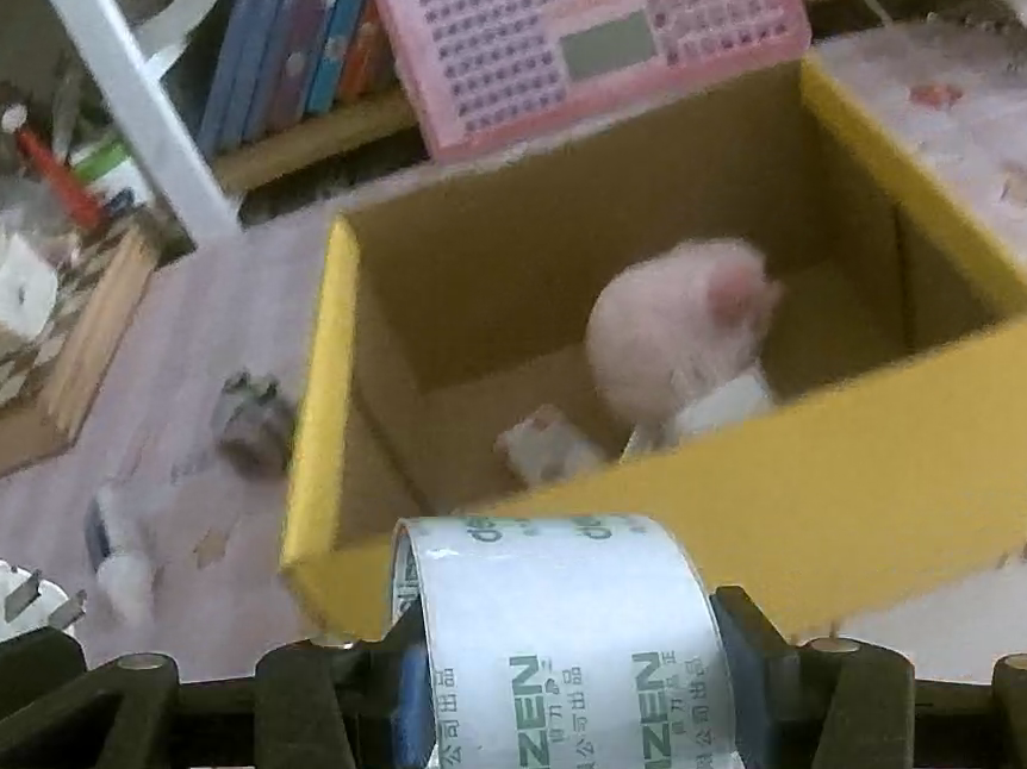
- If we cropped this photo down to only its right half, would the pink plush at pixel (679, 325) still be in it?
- Yes.
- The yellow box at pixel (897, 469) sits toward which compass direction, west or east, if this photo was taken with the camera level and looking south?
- West.
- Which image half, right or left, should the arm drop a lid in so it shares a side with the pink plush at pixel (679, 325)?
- Right.
